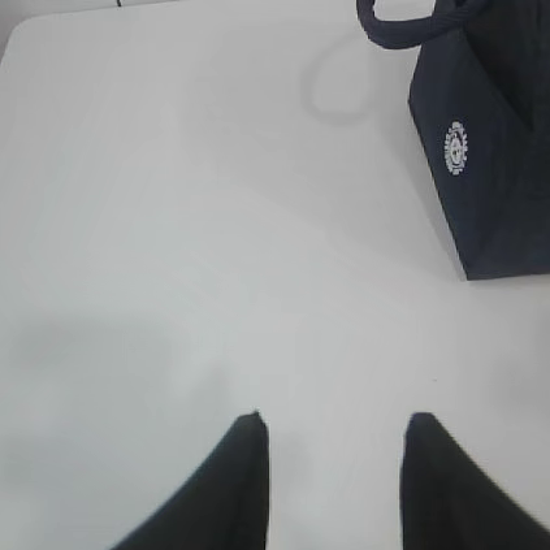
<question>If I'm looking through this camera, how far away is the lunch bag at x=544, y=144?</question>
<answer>35.5 cm</answer>
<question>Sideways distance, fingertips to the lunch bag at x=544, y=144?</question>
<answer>Right: 11.8 cm</answer>
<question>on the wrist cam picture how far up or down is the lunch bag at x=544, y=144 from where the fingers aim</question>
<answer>Up: 2.4 cm</answer>
